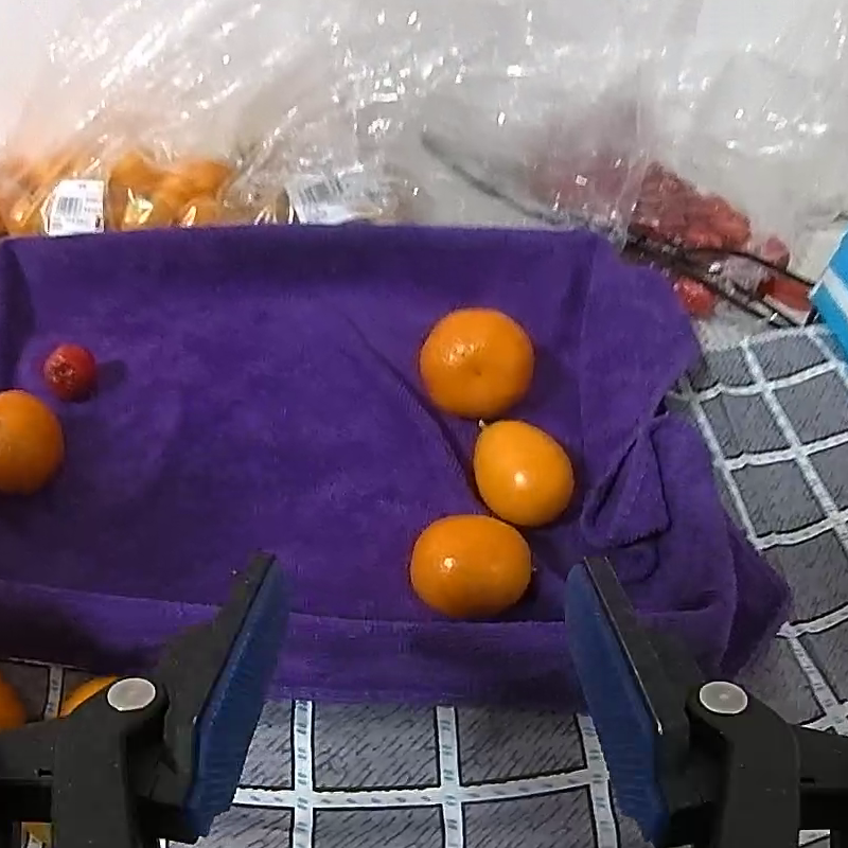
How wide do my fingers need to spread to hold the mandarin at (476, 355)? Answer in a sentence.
It measures about 4.3 centimeters.
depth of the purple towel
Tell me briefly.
Approximately 26.0 centimeters.
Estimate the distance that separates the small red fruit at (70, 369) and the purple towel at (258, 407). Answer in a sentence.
It comes to 8.6 centimeters.
